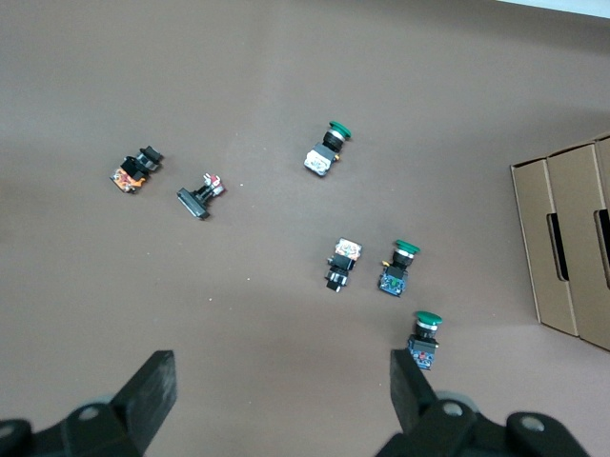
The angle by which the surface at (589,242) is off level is 90°.
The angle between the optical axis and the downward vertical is 3°.
